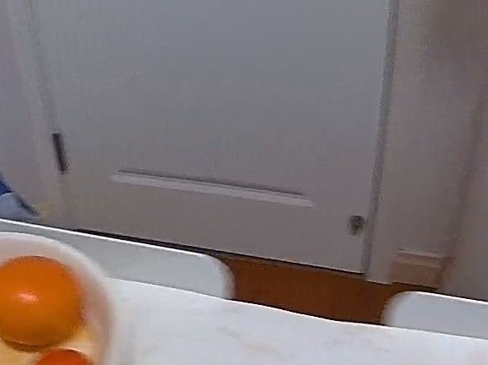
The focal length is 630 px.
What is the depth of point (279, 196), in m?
1.399
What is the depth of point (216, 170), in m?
1.413
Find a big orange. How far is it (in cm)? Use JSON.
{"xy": [33, 298], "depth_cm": 35.6}
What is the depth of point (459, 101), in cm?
111.0
